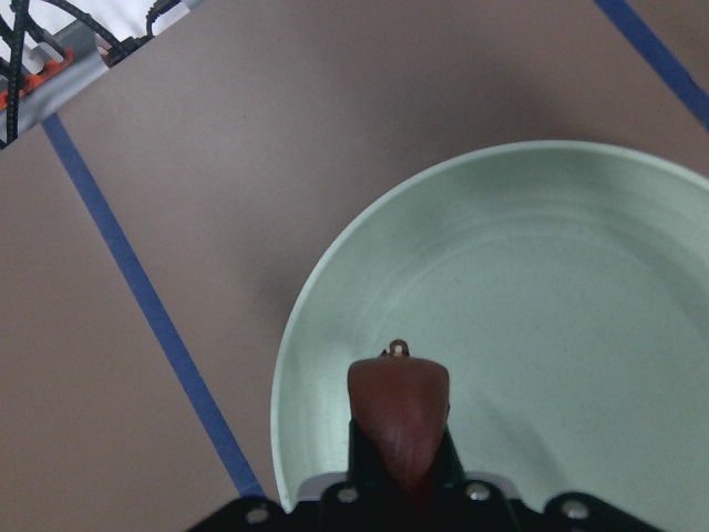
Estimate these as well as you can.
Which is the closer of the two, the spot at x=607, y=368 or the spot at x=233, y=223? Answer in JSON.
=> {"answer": "spot at x=607, y=368"}
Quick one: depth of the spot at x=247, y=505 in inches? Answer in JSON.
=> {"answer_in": 4.2}
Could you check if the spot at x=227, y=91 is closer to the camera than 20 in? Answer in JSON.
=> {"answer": true}
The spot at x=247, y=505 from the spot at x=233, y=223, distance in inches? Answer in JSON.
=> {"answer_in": 6.1}
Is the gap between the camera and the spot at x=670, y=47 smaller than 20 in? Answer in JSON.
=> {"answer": true}
